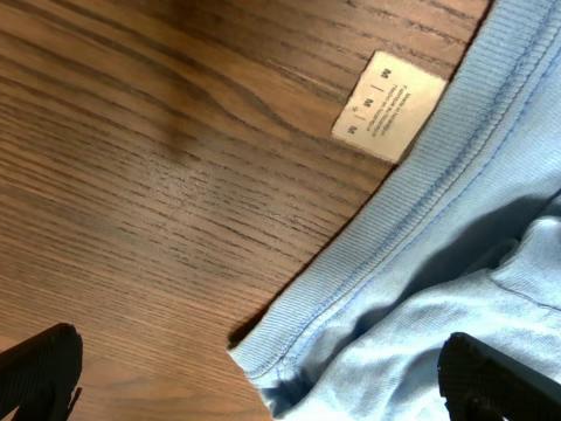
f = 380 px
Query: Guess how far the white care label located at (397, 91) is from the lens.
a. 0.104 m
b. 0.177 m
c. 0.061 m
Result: a
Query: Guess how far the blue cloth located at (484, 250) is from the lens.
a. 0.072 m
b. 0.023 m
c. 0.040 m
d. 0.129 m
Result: d
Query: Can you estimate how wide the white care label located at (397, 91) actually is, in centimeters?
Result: 2.3 cm
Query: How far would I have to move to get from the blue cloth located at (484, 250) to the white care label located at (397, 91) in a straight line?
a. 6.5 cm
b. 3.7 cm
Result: a
